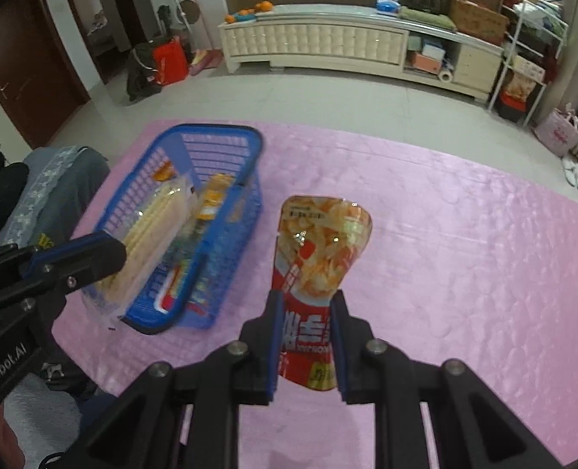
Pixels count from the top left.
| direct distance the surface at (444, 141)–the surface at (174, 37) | 187.7cm |
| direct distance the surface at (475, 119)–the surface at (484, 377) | 140.8cm |
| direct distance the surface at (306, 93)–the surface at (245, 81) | 44.8cm |
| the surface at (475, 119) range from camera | 107.4cm |
